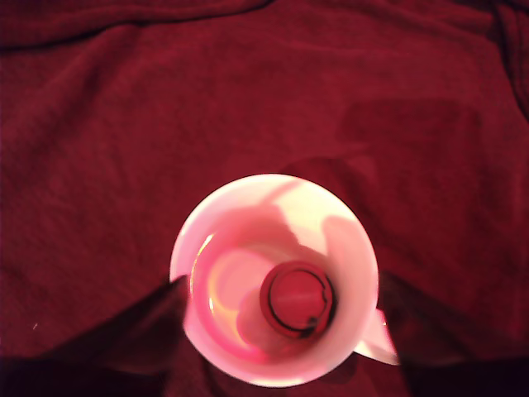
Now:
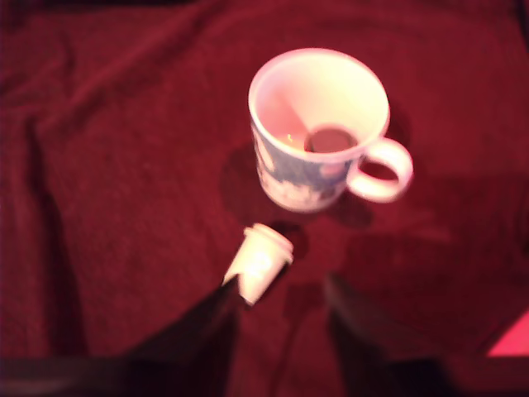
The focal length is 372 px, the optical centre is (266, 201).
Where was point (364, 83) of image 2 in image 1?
[330, 214]
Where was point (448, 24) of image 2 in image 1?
[414, 55]
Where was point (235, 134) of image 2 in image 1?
[160, 251]
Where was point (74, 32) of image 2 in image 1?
out of view
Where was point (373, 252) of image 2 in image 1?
out of view
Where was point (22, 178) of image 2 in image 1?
out of view
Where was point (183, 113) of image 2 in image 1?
[83, 228]
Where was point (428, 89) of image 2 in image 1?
[399, 153]
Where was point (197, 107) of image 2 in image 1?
[101, 215]
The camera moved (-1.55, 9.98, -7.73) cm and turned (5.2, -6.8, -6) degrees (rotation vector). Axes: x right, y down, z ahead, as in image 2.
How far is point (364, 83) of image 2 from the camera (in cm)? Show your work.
Same point in image 1: (330, 214)
Lens distortion: small
Corrected for the turn = (330, 214) rotated by (-5.2, 6.8, 6) degrees = (374, 258)
Parallax in y = 258 - 83 = 175 px
Pixels from centre = 258 - 201 = 57 px
Depth = (focal length × move down - pixels from centre × move ahead) / parallax = (372 × 9.98 - 57 × (-7.73)) / 175 = (3712.56 - (-440.61)) / 175 = 4153.17 / 175 = 23.7 cm
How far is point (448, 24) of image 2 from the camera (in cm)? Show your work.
Same point in image 1: (414, 55)
Lens distortion: small
Corrected for the turn = (414, 55) rotated by (-5.2, 6.8, 6) degrees = (476, 104)
Parallax in y = 104 - 24 = 80 px
Pixels from centre = 104 - 201 = -97 px
Depth = (focal length × move down - pixels from centre × move ahead) / parallax = (372 × 9.98 - (-97) × (-7.73)) / 80 = (3712.56 - 749.81) / 80 = 2962.75 / 80 = 37.0 cm
